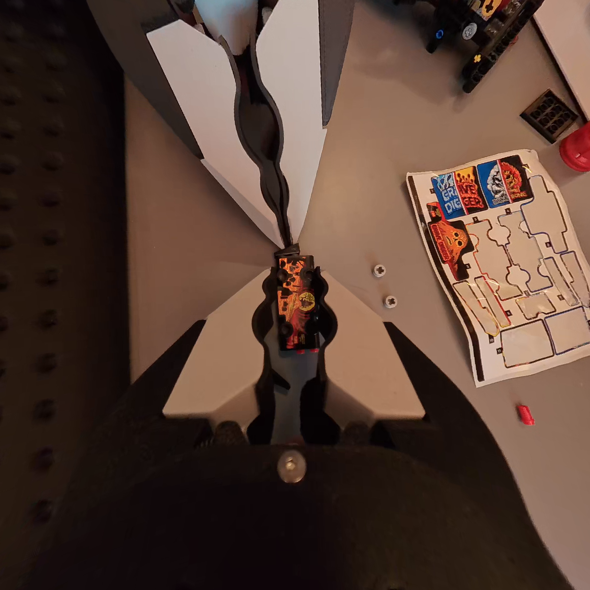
the point at (174, 245) depth estimate (cm):
15.5
the point at (186, 387) depth (cm):
6.9
larger camera distance the point at (151, 130) or the point at (362, 356):
point at (151, 130)
range offset the point at (19, 17) behind the point at (245, 412) (cm):
8.1
3D dist the point at (151, 130) to the point at (362, 356) (cm):
19.7
dist the point at (19, 17) to the point at (424, 247) (cm):
28.8
